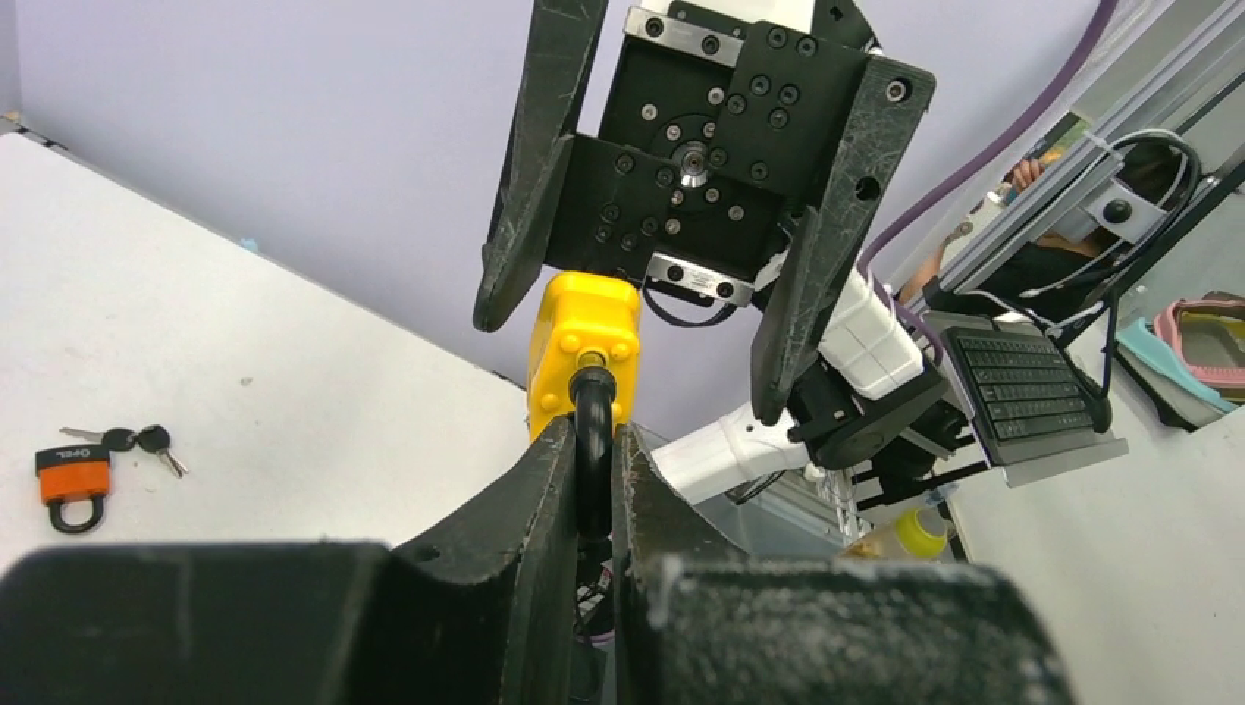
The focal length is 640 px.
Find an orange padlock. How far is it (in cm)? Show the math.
Position in the image: (71, 466)
Edges: (72, 445), (72, 533)
Apparent span = 533 - 445 = 88 px
True span ≈ 7.1 cm
Depth = focal length × true span / apparent span = 640 × 7.1 / 88 = 51.6 cm
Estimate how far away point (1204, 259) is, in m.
2.24
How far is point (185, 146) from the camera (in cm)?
76.0
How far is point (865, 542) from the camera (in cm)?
88.7
